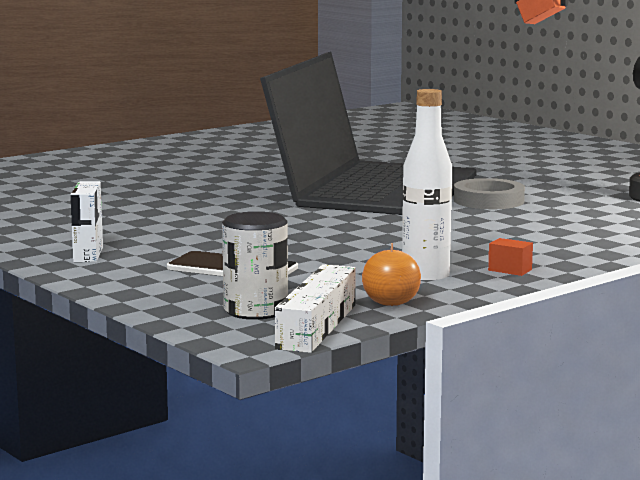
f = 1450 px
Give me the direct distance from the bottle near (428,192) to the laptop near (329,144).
59 cm.
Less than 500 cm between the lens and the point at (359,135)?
Yes.
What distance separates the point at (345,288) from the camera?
164 cm.
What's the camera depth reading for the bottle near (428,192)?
177 cm.
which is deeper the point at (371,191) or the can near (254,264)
The point at (371,191).
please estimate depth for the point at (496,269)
183 cm.
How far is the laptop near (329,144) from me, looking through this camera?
233 cm.
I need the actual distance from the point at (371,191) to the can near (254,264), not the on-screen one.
62 cm.
